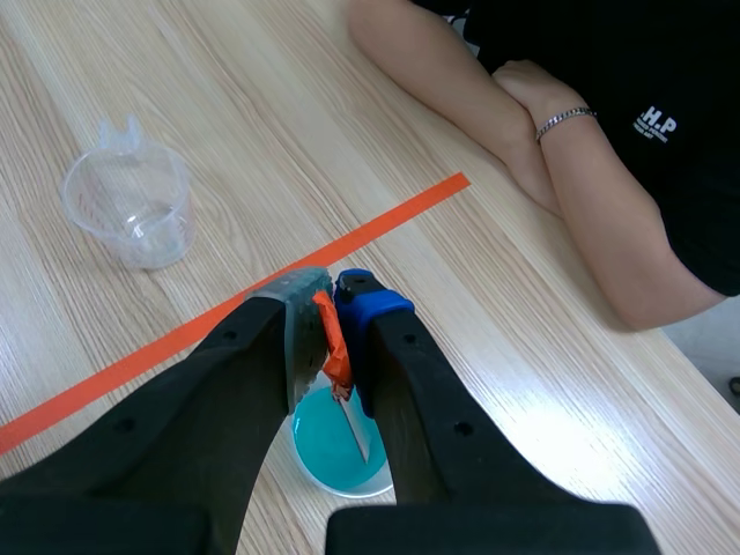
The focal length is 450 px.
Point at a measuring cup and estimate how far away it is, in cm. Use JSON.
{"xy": [127, 187], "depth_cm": 41.8}
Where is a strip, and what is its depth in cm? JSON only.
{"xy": [52, 411], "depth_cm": 36.6}
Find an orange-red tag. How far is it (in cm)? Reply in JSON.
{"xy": [338, 370], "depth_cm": 10.5}
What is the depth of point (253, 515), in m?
0.359
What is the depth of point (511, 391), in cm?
42.9
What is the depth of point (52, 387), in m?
0.373
